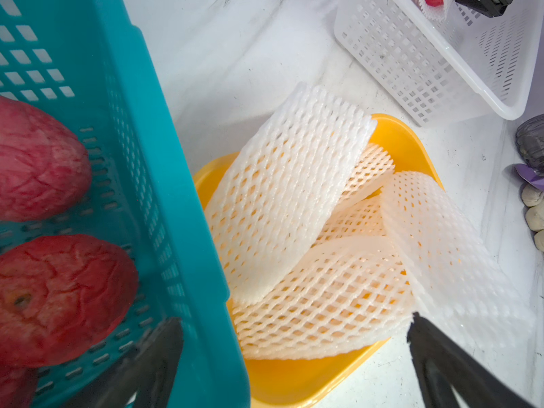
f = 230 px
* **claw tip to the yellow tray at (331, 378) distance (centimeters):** 8.6
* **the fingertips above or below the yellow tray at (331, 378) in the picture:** above
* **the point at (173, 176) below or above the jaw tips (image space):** above
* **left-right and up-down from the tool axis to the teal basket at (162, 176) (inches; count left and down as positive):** 2.5, -1.9
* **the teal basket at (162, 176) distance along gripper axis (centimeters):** 3.9
